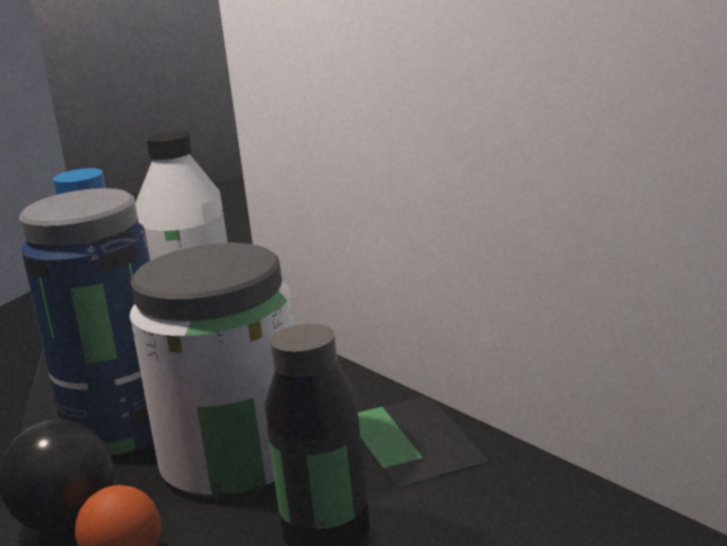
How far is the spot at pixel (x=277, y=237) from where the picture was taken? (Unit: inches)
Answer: Roughly 28.2 in.
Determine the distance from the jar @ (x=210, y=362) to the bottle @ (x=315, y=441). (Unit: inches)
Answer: About 3.0 in apart.
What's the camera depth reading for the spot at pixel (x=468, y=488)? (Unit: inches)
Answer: 20.9 in.
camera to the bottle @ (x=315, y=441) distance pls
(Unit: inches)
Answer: I'd say 18.4 in.
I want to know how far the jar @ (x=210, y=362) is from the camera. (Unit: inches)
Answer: That's 20.1 in.
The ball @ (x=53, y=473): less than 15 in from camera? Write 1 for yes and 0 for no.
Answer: 0
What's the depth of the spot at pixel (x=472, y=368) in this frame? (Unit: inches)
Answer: Roughly 23.1 in.
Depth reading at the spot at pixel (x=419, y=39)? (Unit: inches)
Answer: Approximately 21.3 in.
